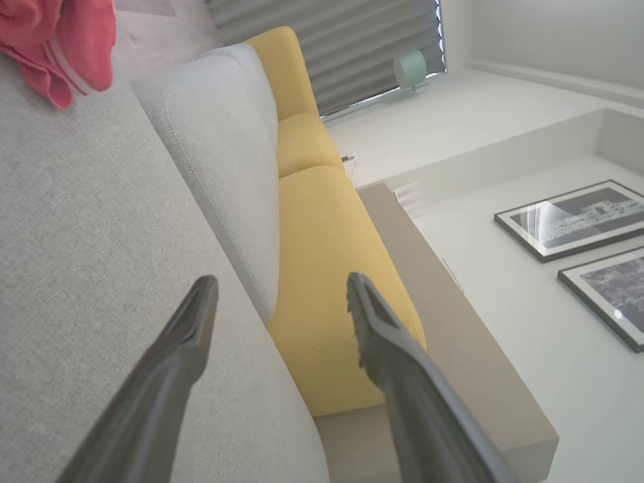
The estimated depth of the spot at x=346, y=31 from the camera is 11 ft.
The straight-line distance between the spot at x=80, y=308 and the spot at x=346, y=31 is 13 ft.
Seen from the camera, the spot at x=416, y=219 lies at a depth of 7 ft.
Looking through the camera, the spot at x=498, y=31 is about 10 ft away.
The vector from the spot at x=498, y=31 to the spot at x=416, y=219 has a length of 7 ft.
